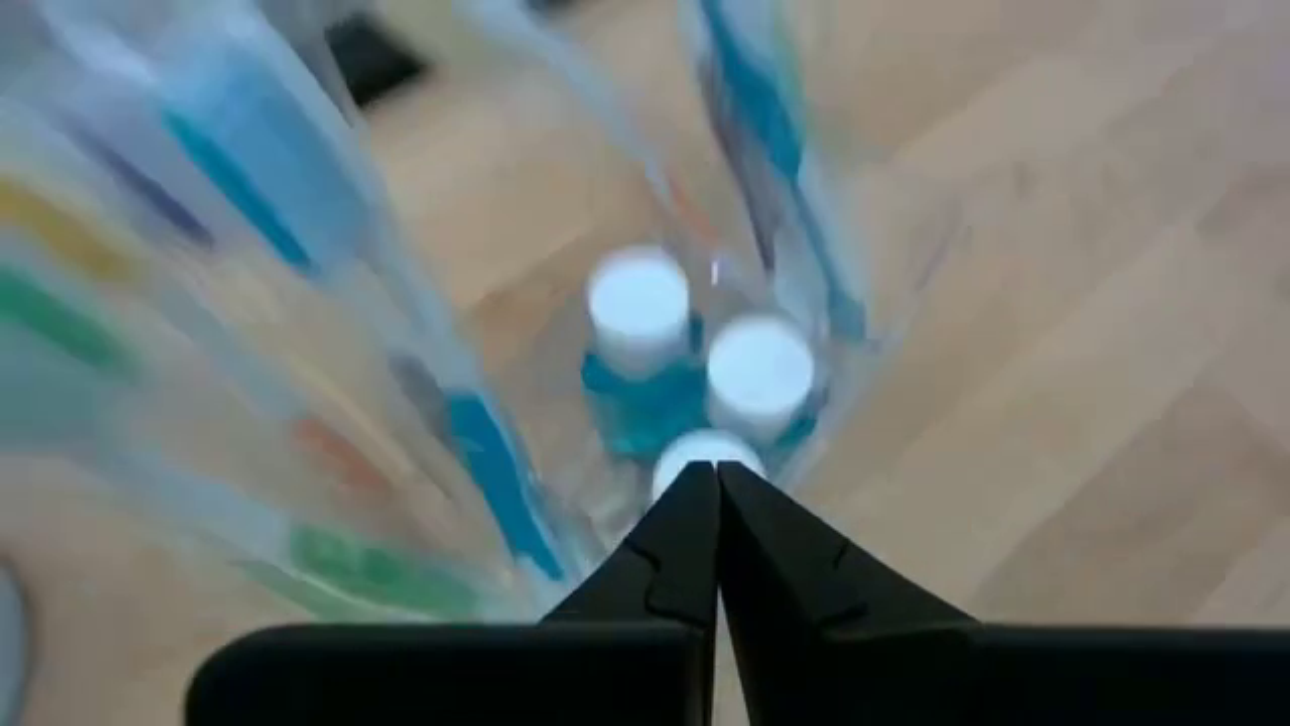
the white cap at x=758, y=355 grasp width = 0.9in.
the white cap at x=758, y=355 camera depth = 5.3in.
